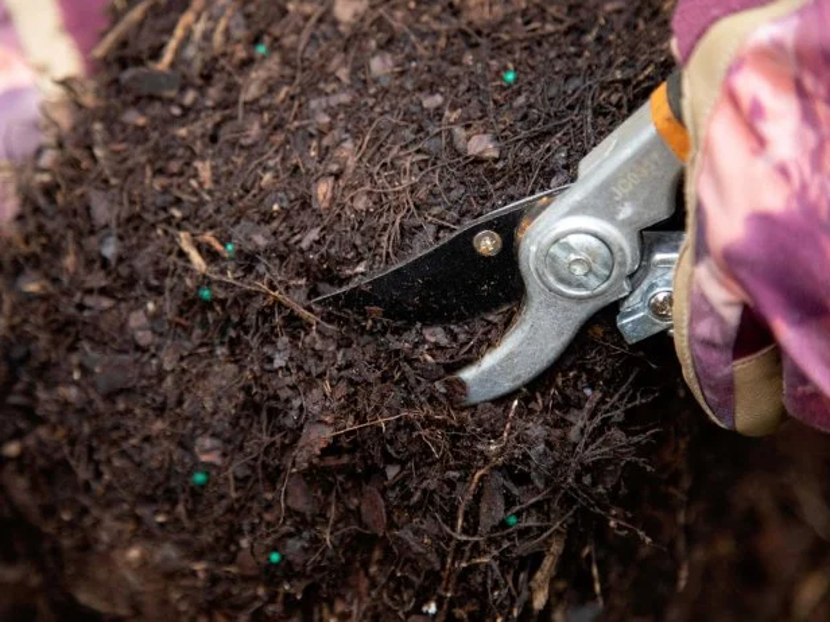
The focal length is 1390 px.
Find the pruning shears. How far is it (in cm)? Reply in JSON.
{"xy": [555, 256], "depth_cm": 31.8}
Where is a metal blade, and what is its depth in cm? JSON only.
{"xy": [452, 272], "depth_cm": 33.1}
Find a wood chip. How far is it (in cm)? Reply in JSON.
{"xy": [546, 572], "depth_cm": 34.9}
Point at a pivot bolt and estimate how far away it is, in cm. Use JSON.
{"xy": [578, 263], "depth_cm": 31.6}
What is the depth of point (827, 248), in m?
0.271
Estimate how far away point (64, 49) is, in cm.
41.4
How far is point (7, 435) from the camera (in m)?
0.417
